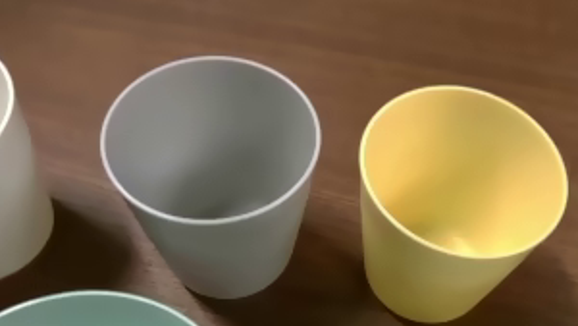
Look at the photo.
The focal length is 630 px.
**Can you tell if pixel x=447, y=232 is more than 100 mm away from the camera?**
Yes

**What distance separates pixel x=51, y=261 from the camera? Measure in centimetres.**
29.6 cm

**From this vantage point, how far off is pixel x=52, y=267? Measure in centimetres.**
29.4 cm

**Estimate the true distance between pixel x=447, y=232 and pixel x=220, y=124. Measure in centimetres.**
11.8 cm

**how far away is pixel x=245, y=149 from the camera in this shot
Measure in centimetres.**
28.1 cm

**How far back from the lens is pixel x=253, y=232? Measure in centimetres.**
21.7 cm

